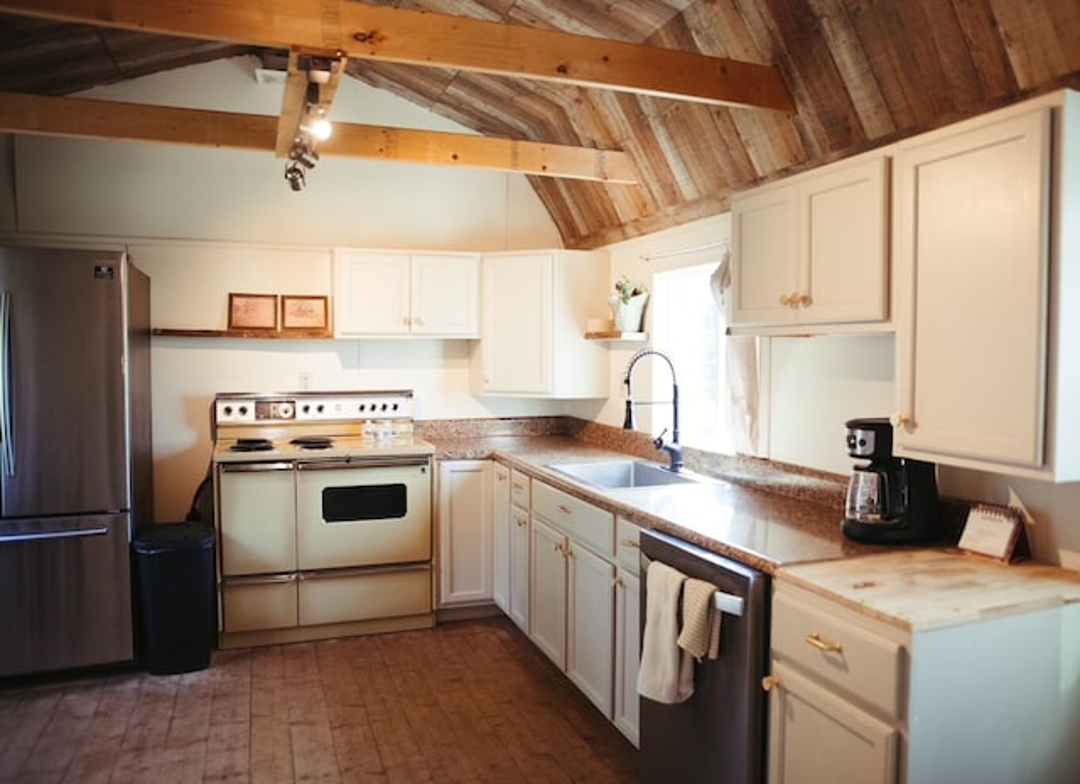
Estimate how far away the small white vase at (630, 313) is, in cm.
418.4
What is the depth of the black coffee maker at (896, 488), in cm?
234.8
